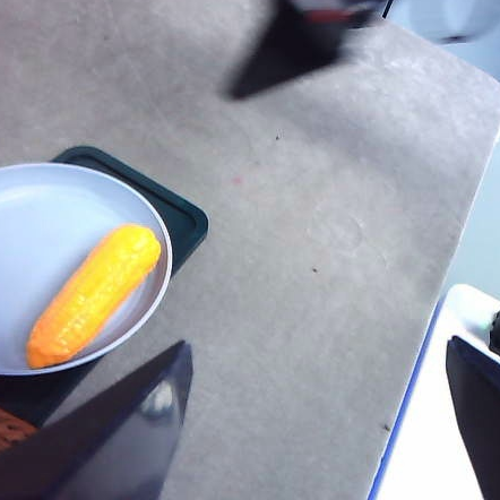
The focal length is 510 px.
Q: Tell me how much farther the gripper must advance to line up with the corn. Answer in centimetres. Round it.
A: 25 cm
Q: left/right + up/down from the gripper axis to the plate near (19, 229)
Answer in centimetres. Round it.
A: 27 cm to the left, 9 cm down
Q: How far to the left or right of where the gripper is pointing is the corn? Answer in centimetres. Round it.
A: 18 cm to the left
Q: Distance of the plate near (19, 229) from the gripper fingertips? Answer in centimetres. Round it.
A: 43 cm
